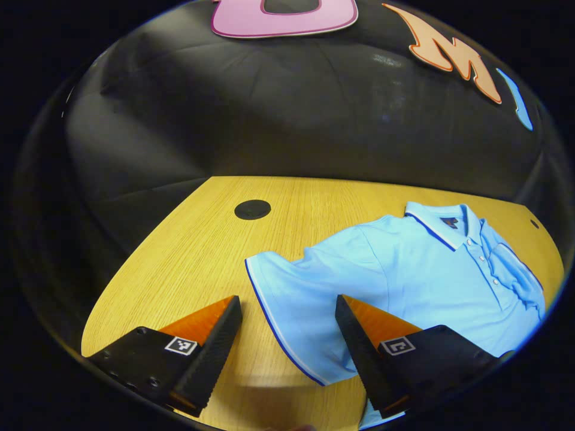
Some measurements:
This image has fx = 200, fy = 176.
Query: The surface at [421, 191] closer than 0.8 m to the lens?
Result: Yes.
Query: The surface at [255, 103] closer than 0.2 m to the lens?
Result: No.
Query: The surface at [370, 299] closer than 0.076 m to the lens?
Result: No.
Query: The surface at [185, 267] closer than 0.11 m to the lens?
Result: No.
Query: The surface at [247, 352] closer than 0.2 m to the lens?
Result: Yes.
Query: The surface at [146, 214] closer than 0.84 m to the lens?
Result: Yes.
